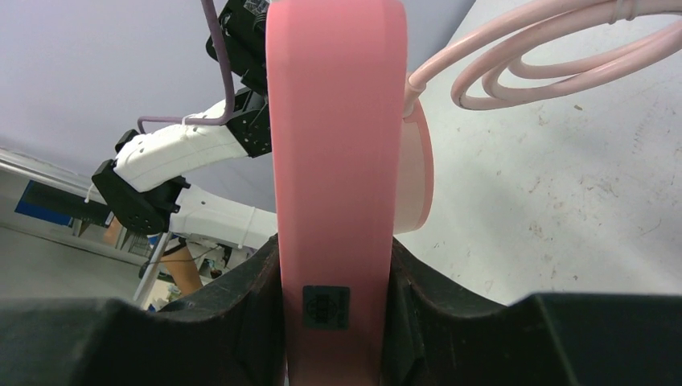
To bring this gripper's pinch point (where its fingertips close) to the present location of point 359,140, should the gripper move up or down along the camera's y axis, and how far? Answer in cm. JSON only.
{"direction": "up", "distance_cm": 3.0}

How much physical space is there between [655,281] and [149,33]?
80.1 centimetres

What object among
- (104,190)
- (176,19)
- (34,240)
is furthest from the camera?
(34,240)

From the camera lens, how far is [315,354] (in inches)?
4.02

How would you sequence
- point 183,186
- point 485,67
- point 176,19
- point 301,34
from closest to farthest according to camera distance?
point 301,34, point 485,67, point 183,186, point 176,19

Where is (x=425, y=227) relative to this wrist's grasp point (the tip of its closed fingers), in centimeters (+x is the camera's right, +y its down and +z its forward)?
(13.7, 3.6, 38.5)

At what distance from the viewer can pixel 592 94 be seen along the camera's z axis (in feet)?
1.192

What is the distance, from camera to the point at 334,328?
99 millimetres

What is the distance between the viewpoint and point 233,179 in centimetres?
84.4

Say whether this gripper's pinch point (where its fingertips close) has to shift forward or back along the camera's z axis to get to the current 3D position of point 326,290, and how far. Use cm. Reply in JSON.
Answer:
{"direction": "back", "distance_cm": 5.5}

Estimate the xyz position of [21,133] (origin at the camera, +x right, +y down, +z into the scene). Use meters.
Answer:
(-0.665, -0.124, 0.723)

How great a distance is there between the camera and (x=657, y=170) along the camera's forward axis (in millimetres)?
283

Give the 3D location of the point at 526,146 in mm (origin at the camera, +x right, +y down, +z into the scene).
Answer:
(226, -55, 418)

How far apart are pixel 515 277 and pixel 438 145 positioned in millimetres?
285

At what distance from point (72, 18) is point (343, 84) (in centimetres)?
78.8

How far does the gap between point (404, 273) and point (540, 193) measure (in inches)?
13.71

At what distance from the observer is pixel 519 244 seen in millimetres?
375

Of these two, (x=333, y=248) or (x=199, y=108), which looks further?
(x=199, y=108)

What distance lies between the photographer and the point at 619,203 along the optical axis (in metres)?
0.299

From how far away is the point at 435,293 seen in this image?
78 mm

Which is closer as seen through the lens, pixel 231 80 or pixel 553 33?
pixel 553 33

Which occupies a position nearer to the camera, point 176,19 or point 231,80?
point 231,80

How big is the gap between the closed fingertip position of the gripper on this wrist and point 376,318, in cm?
5.6

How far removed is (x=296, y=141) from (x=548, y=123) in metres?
0.413

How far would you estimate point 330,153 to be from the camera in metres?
0.082

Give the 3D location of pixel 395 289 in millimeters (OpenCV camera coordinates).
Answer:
(15, 25, 89)

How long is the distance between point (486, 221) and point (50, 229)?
316.8 cm
